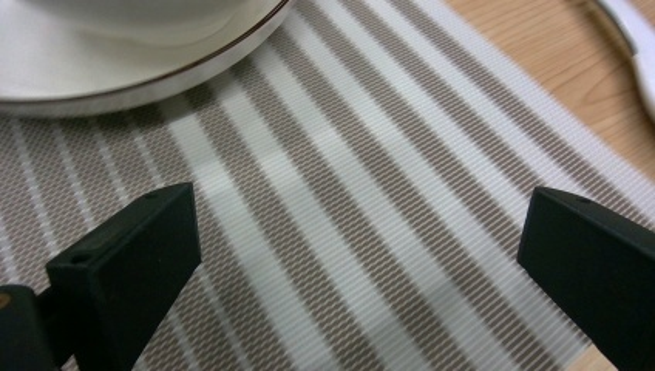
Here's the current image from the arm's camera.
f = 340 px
Is the spot at (x=308, y=319) further away from the camera than the spot at (x=76, y=56)? Answer: No
Is the spot at (x=631, y=135) further away from the camera than the spot at (x=485, y=22)? Answer: No
Is the spot at (x=286, y=39) further away from the camera than the spot at (x=241, y=176)? Answer: Yes
Quick one: depth of the spot at (x=113, y=187), in cm? Roughly is fine. Answer: 12 centimetres
I'd like to know the distance between the spot at (x=241, y=176) and the spot at (x=76, y=56). (Unit: cm) Roughly is fine. Answer: 9 centimetres
How far does the spot at (x=308, y=319) sit from the spot at (x=631, y=135), in cm? Roughly is fine. Answer: 15 centimetres
Work out how far the spot at (x=113, y=187) is from the spot at (x=485, y=22). (Unit: cm) Roughly is fine. Answer: 19 centimetres
